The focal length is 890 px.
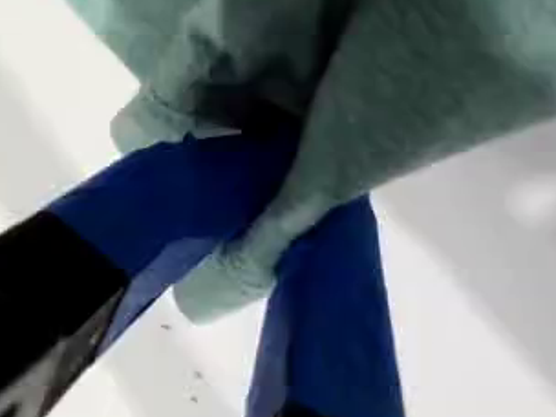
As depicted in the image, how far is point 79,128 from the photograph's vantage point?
0.191 m

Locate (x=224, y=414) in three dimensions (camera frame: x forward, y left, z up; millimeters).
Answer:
(229, 14, -53)

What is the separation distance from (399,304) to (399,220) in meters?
0.021

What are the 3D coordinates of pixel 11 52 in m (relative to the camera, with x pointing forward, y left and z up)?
(0.187, 0.055, 0.032)

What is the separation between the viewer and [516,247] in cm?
15.3

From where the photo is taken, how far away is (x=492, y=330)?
0.167 meters

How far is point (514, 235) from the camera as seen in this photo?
0.497 ft

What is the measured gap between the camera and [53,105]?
0.626 ft

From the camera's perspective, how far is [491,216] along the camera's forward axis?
15.2 centimetres

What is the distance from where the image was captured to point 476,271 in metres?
0.161

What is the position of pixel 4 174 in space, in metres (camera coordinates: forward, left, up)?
(0.215, 0.065, 0.008)

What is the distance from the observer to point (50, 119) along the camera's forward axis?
7.65 inches

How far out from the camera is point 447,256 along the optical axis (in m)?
0.162
